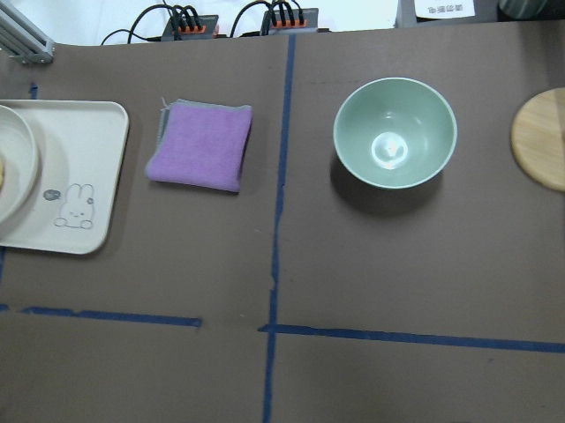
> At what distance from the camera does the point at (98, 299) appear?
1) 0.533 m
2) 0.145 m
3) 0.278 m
1)
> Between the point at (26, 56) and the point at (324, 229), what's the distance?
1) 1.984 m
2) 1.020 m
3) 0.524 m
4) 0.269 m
3)
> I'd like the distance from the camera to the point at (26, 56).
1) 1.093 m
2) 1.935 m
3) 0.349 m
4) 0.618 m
4)
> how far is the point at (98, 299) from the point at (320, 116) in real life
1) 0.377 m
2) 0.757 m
1)
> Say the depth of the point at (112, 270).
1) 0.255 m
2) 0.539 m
2)
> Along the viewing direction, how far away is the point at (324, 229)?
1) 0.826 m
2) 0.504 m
2)
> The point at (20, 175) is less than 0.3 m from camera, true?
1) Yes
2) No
2)
